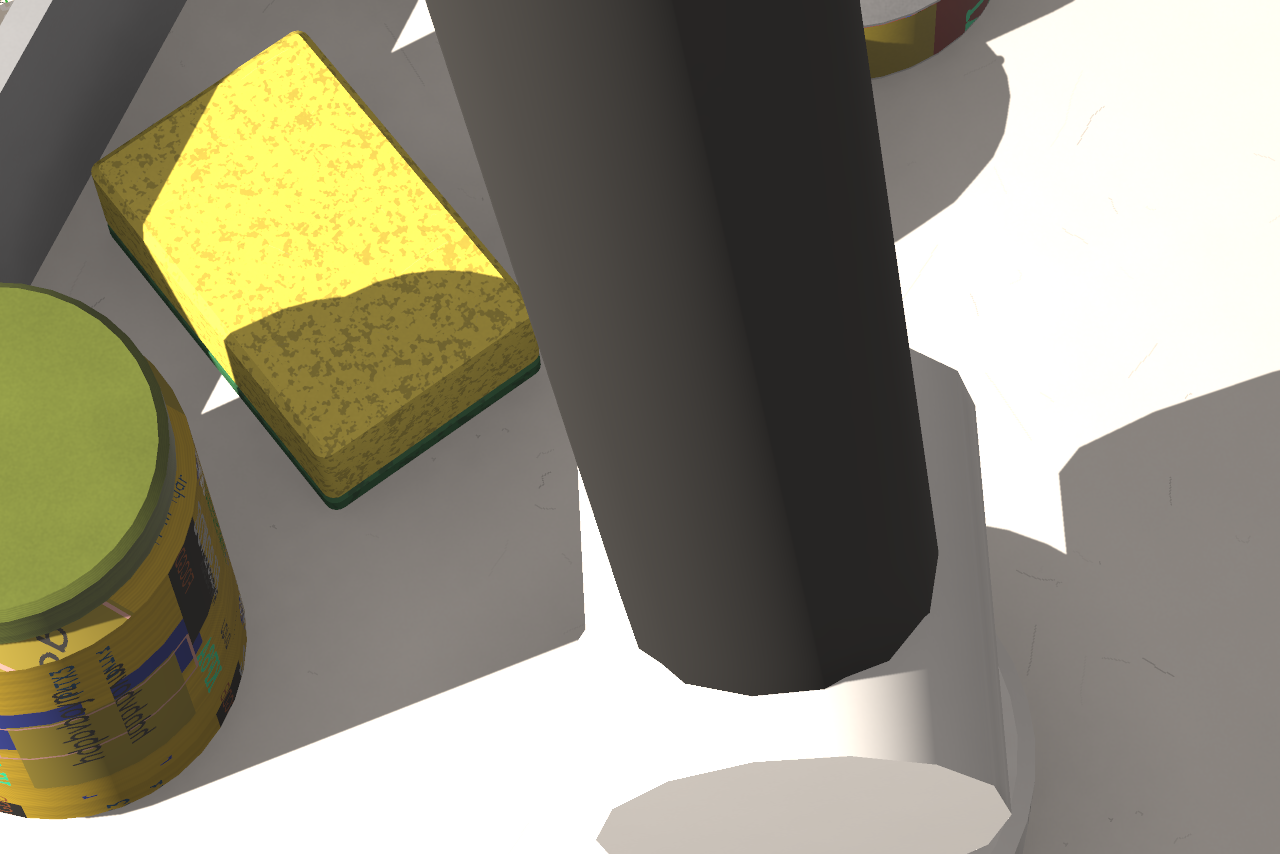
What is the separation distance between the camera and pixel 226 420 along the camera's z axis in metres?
1.010

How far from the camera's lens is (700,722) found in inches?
32.40

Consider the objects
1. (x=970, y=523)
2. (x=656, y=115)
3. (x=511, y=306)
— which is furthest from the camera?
(x=511, y=306)

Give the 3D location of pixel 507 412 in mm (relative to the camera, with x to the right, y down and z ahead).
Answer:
(-30, -3, 1009)

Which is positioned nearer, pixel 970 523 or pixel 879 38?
pixel 970 523

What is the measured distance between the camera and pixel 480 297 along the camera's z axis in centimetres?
98.4

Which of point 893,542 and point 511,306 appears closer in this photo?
point 893,542

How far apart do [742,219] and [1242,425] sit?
0.380m

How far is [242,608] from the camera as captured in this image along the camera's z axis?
97.9 cm

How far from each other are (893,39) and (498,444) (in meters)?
0.132

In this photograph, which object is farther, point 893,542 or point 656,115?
point 893,542

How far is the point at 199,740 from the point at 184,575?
74 mm

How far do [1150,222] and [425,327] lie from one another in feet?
0.570

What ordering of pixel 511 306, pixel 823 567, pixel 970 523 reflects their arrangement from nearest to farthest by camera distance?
pixel 823 567 < pixel 970 523 < pixel 511 306

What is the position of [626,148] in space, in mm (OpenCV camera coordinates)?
(-2, -39, 617)

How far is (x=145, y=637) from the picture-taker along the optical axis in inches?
35.45

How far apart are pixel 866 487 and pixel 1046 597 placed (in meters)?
0.240

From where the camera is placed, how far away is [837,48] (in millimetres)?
628

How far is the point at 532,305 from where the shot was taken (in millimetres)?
695

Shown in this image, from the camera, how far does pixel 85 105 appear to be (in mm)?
1016

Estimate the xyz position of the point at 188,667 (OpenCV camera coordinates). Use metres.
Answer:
(-0.096, 0.051, 0.932)

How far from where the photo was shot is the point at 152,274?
101.2 centimetres

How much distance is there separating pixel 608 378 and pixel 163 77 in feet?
1.227
